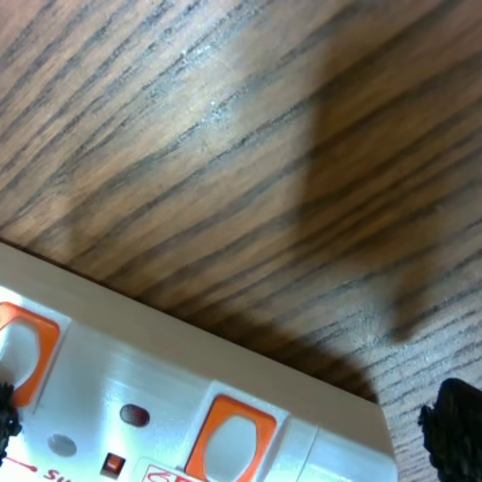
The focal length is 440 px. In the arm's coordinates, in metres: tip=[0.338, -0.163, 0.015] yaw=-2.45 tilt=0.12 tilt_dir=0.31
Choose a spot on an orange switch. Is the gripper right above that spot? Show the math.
Orange switch: pixel (236, 435)
Going straight down, the gripper lands at: (226, 386)
Offset right in the image ≈ 0.002 m
Offset up in the image ≈ -0.011 m
Image right, in the arm's axes = (cos(yaw), sin(yaw)) = (cos(-2.45), sin(-2.45)) = (-0.770, -0.638)
Image up, in the arm's axes = (-sin(yaw), cos(yaw)) = (0.638, -0.770)
Move = offset right × image right + offset up × image up = 0.002 × (-0.770, -0.638) + (-0.011) × (0.638, -0.770) = (-0.009, 0.007) m
Target = tip + move = (0.338, -0.163) + (-0.009, 0.007) = (0.329, -0.156) m
Distance to move = √((-0.009)² + 0.007²) = 0.011 m
Lined up (within 0.02 m)? 0.011 < 0.02, so yes
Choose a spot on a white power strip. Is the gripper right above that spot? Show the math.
White power strip: pixel (155, 405)
Going straight down, the gripper lands at: (226, 386)
Offset right in the image ≈ -0.016 m
Offset up in the image ≈ -0.004 m
Image right, in the arm's axes = (cos(yaw), sin(yaw)) = (cos(-2.45), sin(-2.45)) = (-0.770, -0.638)
Image up, in the arm's axes = (-sin(yaw), cos(yaw)) = (0.638, -0.770)
Move = offset right × image right + offset up × image up = -0.016 × (-0.770, -0.638) + (-0.004) × (0.638, -0.770) = (0.010, 0.013) m
Target = tip + move = (0.338, -0.163) + (0.010, 0.013) = (0.348, -0.150) m
Distance to move = √(0.010² + 0.013²) = 0.016 m
Lined up (within 0.02 m)? 0.016 < 0.02, so yes
